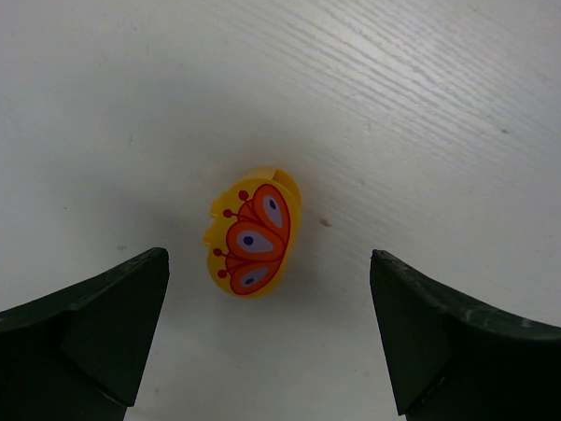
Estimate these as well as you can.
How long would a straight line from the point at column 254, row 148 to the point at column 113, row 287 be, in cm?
~11.4 centimetres
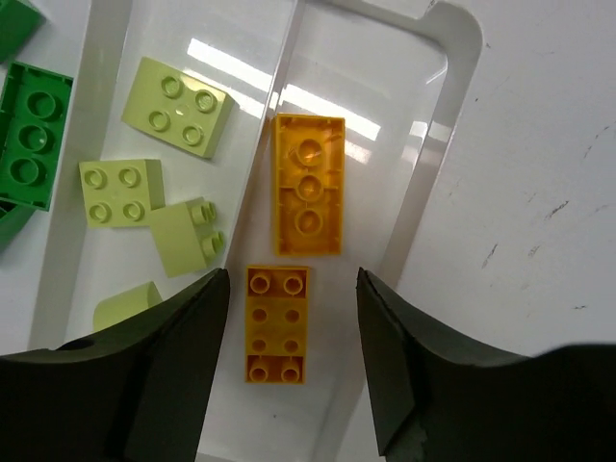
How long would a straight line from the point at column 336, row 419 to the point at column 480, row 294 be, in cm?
~10.9 centimetres
